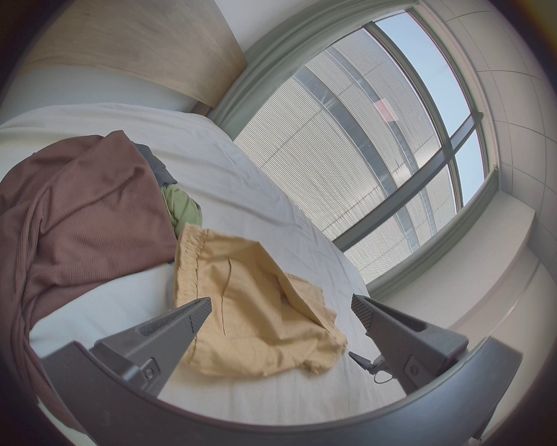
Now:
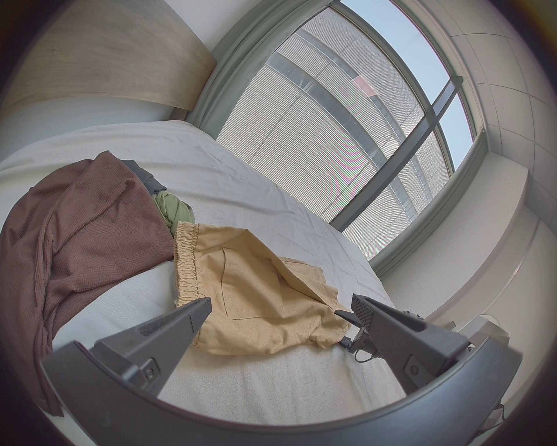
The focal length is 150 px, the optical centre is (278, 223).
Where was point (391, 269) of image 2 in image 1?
[386, 296]
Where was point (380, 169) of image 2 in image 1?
[390, 196]
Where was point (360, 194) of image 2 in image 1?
[366, 217]
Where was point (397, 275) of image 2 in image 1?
[391, 302]
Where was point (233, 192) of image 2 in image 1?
[243, 197]
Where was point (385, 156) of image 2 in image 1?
[395, 182]
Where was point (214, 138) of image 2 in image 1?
[232, 139]
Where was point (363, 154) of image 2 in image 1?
[373, 177]
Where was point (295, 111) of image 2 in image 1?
[314, 125]
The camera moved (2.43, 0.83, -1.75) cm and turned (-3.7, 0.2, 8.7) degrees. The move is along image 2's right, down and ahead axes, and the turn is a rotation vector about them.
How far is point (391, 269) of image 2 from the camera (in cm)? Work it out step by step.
Same point in image 1: (386, 296)
Lens distortion: too large to triangulate
Depth by eye ≈ 164.3 cm
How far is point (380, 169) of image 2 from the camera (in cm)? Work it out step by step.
Same point in image 1: (390, 196)
Lens distortion: too large to triangulate
Depth by eye ≈ 125.3 cm
